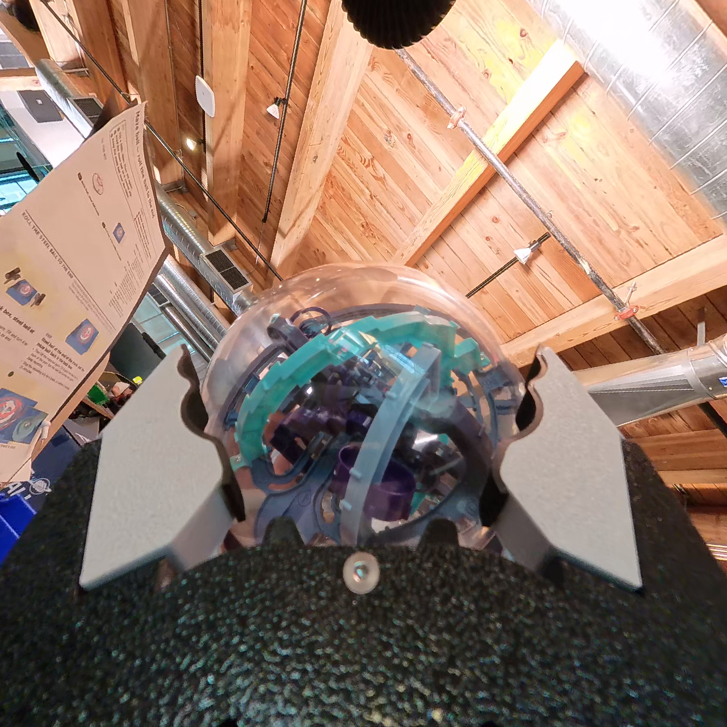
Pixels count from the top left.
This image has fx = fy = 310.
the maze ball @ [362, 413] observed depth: 111 mm
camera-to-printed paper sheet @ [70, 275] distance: 364 mm
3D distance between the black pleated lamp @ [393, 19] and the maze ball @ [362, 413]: 1041 mm
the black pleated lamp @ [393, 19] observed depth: 726 mm
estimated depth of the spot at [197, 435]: 80 mm
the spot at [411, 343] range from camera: 118 mm
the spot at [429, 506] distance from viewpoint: 115 mm
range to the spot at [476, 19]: 1763 mm
